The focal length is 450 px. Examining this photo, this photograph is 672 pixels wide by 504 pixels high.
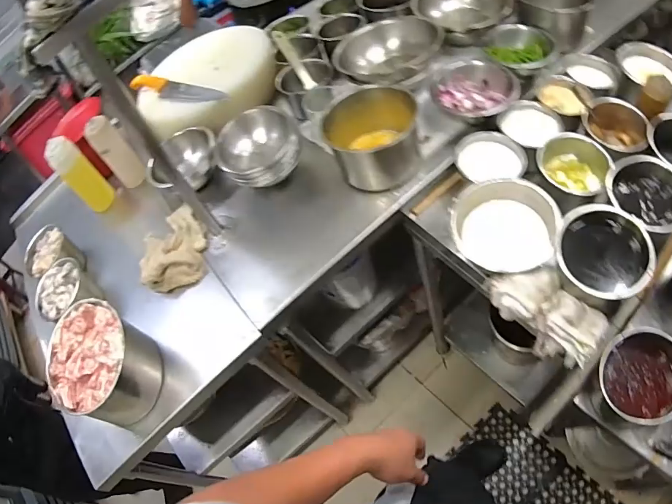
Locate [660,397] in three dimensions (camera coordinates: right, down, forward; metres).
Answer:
(0.638, 0.305, 0.696)

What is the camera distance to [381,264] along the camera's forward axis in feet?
3.477

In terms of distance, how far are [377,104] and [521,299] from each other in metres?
0.416

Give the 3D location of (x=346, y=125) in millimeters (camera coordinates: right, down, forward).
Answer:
(16, -234, 815)

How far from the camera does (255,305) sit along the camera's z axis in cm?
75.3

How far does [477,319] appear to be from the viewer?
1.211 metres

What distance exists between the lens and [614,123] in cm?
74.7

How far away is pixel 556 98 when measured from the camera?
0.803m

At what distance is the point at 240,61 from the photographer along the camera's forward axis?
99.5 centimetres

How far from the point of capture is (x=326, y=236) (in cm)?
81.1

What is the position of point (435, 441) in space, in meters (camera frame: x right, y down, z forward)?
(0.286, 0.586, 1.276)

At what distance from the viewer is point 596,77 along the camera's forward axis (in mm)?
798

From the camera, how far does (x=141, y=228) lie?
91.6 cm
